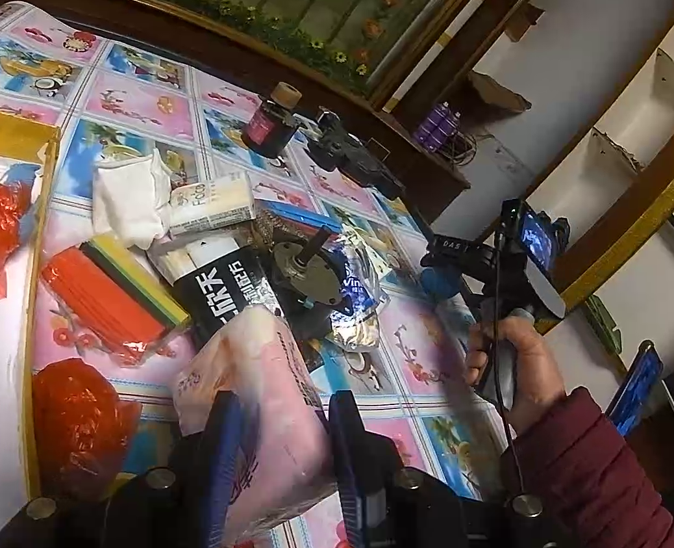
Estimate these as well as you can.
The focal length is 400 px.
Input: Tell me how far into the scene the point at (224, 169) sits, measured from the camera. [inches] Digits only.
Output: 15.4
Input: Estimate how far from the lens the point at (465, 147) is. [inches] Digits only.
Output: 68.7
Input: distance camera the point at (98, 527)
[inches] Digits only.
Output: 2.2
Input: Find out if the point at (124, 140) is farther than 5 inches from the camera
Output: Yes.
